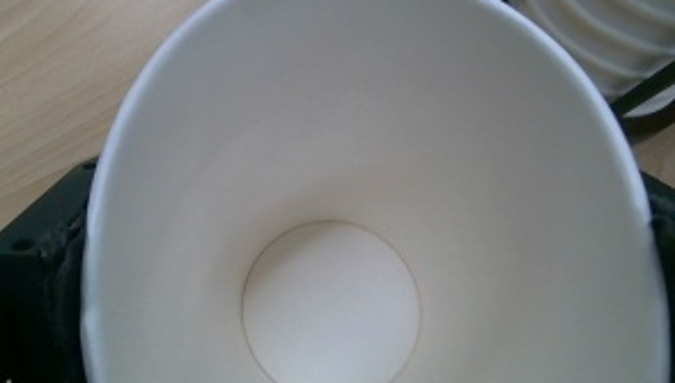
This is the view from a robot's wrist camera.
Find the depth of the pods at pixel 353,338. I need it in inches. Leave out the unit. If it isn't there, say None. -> None
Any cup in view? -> Yes.
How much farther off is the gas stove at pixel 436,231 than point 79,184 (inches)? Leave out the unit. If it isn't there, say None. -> None
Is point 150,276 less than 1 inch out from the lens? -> No.
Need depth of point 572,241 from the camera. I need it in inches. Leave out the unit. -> 3.4
